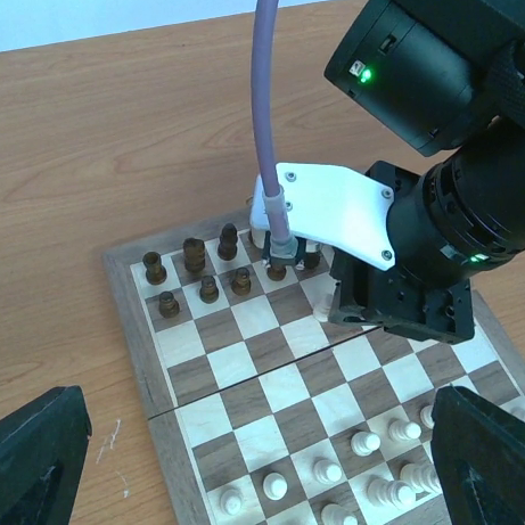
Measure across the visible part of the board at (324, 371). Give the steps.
True size: about 28.7 cm
Opposite edges: (147, 418), (498, 325)
Size in the image = sqrt((498 - 147)^2 + (418 - 325)^2) = 363 px
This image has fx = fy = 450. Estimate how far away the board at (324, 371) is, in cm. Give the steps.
Depth = focal length * true size / size in the image = 450 * 28.7 / 363 = 35.6 cm
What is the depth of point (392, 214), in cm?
23.9
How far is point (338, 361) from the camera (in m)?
0.341
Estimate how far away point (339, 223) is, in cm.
23.3
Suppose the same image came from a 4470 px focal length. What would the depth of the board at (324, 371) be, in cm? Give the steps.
Depth = focal length * true size / size in the image = 4470 * 28.7 / 363 = 353.4 cm
